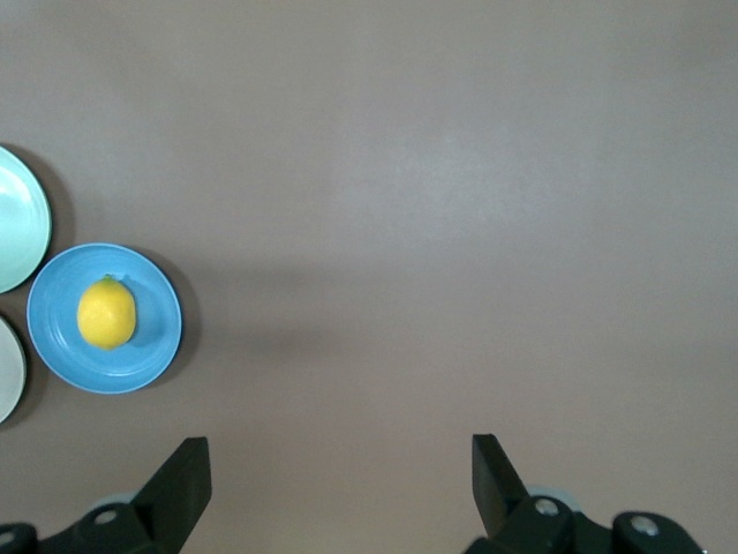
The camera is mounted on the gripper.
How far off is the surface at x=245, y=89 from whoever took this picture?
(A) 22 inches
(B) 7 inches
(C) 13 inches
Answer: (A) 22 inches
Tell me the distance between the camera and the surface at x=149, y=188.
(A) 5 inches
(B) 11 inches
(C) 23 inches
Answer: (C) 23 inches
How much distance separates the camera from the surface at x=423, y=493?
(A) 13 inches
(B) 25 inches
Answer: (B) 25 inches
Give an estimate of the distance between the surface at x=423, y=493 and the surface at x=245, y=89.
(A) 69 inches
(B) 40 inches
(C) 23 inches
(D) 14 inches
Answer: (C) 23 inches
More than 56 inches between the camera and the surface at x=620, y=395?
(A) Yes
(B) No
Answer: (B) No
